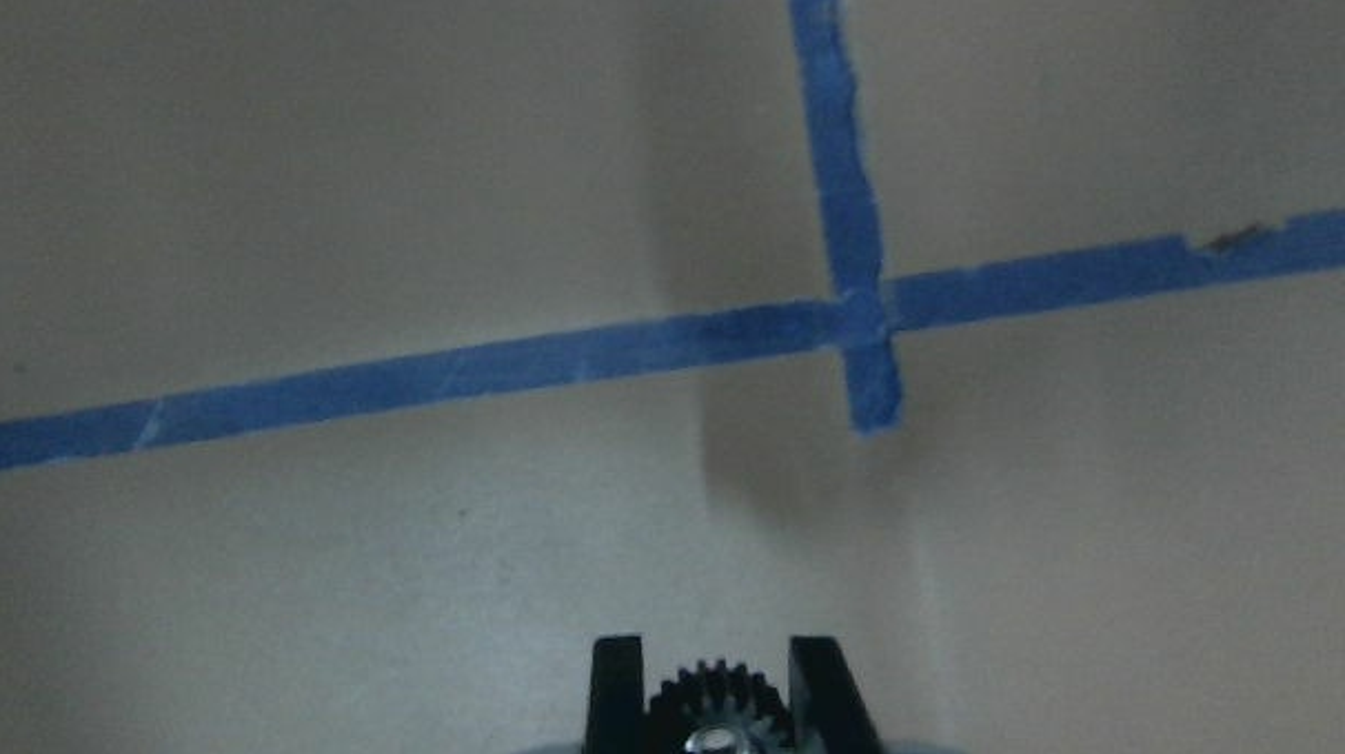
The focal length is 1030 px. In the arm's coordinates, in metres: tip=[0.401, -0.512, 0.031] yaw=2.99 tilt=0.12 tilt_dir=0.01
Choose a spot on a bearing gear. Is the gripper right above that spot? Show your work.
Bearing gear: at (720, 724)
Spot straight below the gripper: (715, 701)
Gap right in the image ~ 0.001 m
Gap up in the image ~ -0.001 m
Image right, in the arm's axes = (cos(yaw), sin(yaw)) = (cos(2.99), sin(2.99)) = (-0.989, 0.151)
Image up, in the arm's axes = (-sin(yaw), cos(yaw)) = (-0.151, -0.989)
Move = gap right * image right + gap up * image up = 0.001 * (-0.989, 0.151) + (-0.001) * (-0.151, -0.989) = (-0.001, 0.001) m
New position = tip + move = (0.401, -0.512) + (-0.001, 0.001) = (0.400, -0.511) m
Length of the move = sqrt((-0.001)**2 + 0.001**2) = 0.001 m
Lined up (within 0.02 m)? 0.001 < 0.02, so yes
